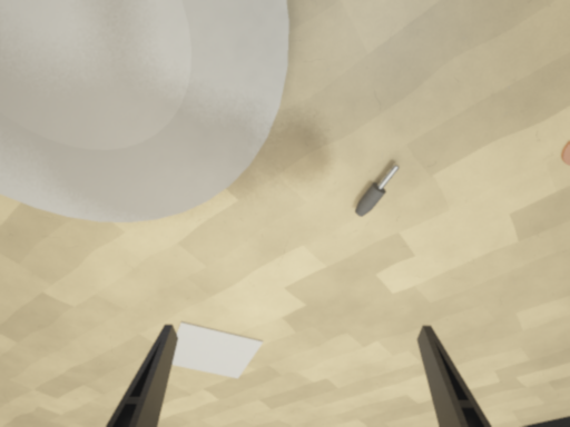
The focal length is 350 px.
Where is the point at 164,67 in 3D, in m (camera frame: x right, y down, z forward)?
(-0.059, -0.072, 0.170)

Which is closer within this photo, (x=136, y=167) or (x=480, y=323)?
(x=136, y=167)

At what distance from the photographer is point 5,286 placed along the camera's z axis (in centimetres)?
28.4

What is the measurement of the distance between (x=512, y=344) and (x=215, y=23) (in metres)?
0.366

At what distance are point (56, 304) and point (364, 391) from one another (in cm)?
32.8

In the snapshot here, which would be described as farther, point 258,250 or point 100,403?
point 100,403

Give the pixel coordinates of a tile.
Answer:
(214,349)

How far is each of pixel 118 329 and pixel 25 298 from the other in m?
0.080

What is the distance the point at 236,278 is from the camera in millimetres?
273

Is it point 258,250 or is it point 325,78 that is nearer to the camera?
point 325,78

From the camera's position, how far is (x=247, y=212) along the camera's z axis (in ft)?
0.760

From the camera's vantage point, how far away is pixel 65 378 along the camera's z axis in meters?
0.383

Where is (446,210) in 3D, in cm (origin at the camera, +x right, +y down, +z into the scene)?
(10.7, -0.2, 22.8)

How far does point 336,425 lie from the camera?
1.486ft

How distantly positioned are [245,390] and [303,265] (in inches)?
8.61

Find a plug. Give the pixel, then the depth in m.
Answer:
(374,194), 0.209 m

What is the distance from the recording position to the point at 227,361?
351 mm

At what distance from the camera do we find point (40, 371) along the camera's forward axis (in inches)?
14.74

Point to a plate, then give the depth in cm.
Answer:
(135, 101), 18.1 cm

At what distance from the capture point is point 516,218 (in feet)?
0.758
